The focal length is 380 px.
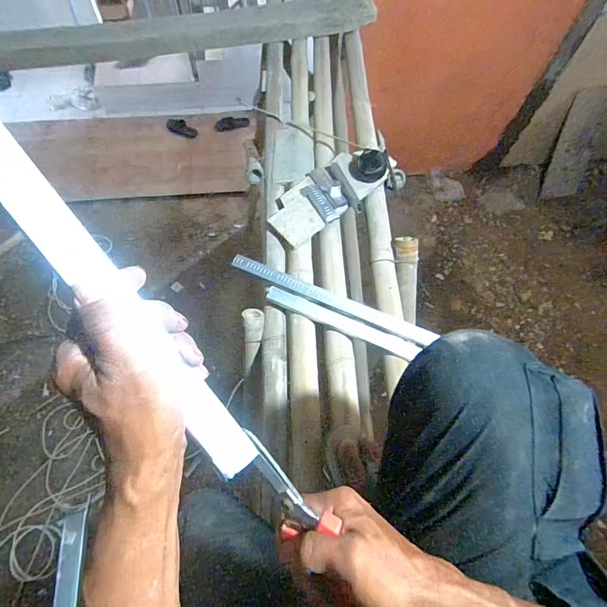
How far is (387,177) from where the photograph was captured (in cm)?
92.3

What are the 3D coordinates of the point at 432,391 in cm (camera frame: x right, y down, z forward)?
(11.8, 8.1, 35.0)

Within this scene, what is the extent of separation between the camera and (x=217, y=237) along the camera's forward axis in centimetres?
276.8

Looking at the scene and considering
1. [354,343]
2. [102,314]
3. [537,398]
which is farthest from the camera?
[354,343]

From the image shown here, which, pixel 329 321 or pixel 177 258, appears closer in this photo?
pixel 329 321

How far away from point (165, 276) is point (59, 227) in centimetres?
266.6

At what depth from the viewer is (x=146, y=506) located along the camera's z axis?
231mm

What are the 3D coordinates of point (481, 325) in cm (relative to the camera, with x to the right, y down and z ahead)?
(120.9, 14.6, 258.5)

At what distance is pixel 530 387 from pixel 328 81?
3.548 ft

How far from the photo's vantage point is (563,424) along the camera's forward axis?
318mm

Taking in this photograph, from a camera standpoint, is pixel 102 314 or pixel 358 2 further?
pixel 358 2

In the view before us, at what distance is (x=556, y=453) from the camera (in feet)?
1.036

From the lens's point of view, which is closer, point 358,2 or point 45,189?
point 45,189

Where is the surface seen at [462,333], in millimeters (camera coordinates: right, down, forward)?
(149, 28, 358)

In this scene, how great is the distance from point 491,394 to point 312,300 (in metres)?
0.476

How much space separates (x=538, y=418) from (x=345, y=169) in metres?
0.736

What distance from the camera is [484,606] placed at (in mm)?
265

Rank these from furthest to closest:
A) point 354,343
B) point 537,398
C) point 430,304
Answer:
point 430,304, point 354,343, point 537,398

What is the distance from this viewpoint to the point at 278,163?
0.948 meters

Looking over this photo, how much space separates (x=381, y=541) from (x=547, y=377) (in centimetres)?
19.5

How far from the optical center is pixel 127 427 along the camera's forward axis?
0.222m

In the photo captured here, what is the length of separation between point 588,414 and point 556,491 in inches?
2.89

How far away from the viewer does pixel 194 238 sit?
2.723m
